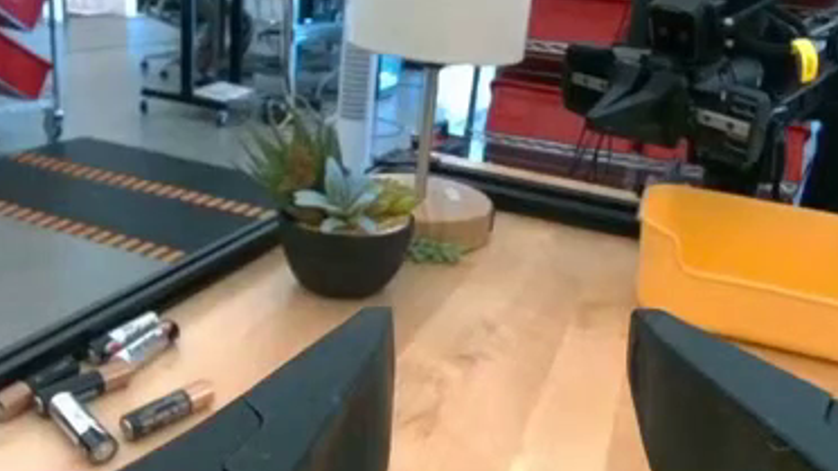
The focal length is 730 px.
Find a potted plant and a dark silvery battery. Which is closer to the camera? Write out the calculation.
Potted plant: at (348, 210), depth: about 49.4 cm
Dark silvery battery: at (86, 433), depth: about 35.2 cm
Compare the depths: 35.2 < 49.4
Closer: dark silvery battery
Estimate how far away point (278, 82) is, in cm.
491.0
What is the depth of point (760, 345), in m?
0.55
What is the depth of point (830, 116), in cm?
112.9
